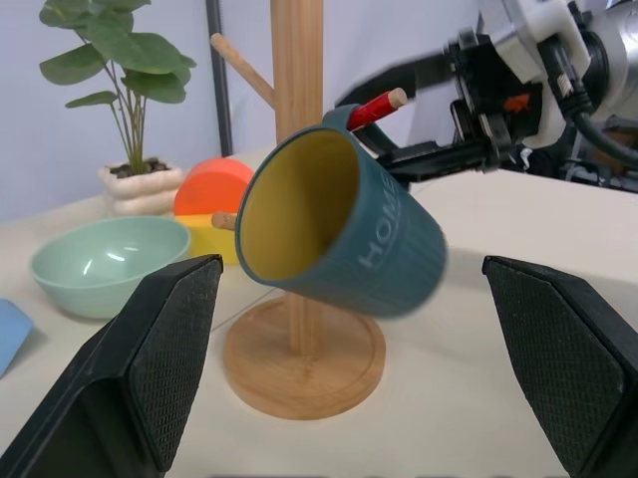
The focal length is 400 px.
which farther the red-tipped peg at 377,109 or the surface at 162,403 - the red-tipped peg at 377,109
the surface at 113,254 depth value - 40.5 cm
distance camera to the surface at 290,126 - 22.4 cm
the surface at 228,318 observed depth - 35.0 cm
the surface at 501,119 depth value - 21.3 cm
